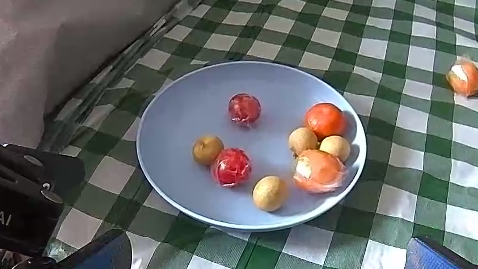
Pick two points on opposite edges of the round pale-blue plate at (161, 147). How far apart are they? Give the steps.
Actual size ≈ 19.5 cm
Edge pixels: (136, 146), (367, 146)
Apparent size = 367 − 136 = 231 px
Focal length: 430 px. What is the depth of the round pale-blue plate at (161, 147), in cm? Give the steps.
Depth = focal length × actual size / apparent size = 430 × 19.5 / 231 = 36.3 cm
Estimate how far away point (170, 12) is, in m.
0.505
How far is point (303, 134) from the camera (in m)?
0.364
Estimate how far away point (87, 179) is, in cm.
34.4
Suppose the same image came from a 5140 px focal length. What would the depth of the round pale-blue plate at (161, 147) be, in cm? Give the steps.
Depth = focal length × actual size / apparent size = 5140 × 19.5 / 231 = 433.9 cm
